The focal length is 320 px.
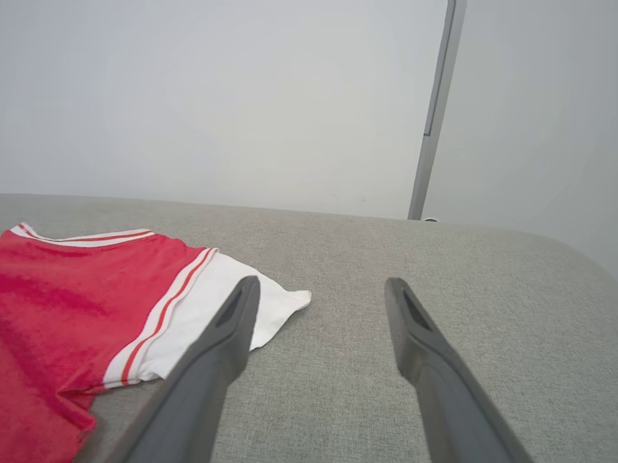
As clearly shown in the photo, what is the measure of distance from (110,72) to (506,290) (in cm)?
70.0

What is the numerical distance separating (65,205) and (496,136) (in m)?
0.734

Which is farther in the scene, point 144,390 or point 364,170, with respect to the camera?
point 364,170

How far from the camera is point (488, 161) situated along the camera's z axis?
59.6 centimetres

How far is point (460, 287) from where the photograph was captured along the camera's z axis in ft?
1.019

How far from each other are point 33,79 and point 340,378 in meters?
0.750

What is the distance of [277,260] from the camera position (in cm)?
33.6

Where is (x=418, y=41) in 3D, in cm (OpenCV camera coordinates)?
(17.7, -30.6, 49.6)

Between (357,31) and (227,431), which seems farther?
(357,31)

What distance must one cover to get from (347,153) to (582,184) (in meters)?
0.468

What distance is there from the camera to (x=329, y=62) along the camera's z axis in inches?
20.75

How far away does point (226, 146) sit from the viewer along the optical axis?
0.618 m

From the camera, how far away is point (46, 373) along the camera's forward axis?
0.202 m

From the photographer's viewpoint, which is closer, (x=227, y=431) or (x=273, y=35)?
(x=227, y=431)

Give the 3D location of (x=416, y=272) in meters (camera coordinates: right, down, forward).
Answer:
(0.113, 0.044, 0.328)

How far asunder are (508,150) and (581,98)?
0.138 metres

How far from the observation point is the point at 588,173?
0.579 metres

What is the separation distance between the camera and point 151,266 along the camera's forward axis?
0.994 ft

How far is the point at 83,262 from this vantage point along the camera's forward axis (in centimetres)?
31.6

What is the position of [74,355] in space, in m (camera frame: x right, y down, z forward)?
(-0.162, 0.086, 0.218)

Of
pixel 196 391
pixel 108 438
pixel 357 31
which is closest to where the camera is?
pixel 196 391

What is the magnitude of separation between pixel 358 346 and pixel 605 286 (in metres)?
0.314

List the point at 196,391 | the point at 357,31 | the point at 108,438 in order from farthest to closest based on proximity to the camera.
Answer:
the point at 357,31 → the point at 108,438 → the point at 196,391
